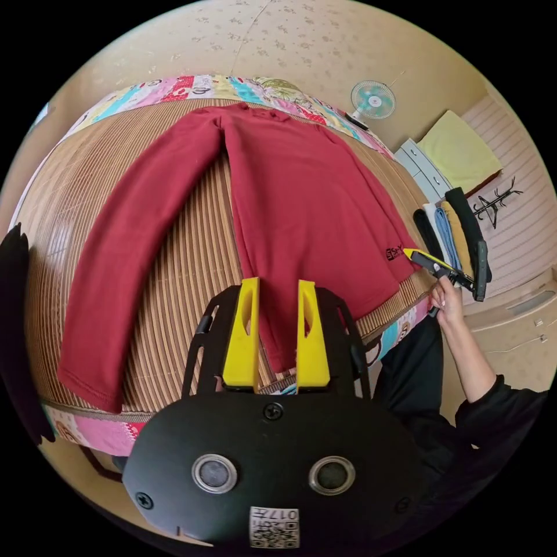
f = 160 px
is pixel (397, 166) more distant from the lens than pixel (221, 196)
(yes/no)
Yes
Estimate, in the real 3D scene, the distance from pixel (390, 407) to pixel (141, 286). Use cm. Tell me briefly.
Going straight from pixel (390, 407) to pixel (141, 286) covers 65.3 centimetres.
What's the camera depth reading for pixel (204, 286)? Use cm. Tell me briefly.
Pixel (204, 286) appears at a camera distance of 19.3 centimetres.
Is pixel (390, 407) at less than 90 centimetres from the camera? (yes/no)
Yes
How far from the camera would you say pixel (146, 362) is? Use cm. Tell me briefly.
Pixel (146, 362) has a depth from the camera of 14.1 centimetres.
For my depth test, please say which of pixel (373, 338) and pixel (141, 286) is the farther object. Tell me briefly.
Between pixel (141, 286) and pixel (373, 338), the one that lies farther from the camera is pixel (373, 338).
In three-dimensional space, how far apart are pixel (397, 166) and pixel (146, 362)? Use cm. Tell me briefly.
distance from pixel (397, 166) to pixel (146, 362) is roughly 161.8 centimetres
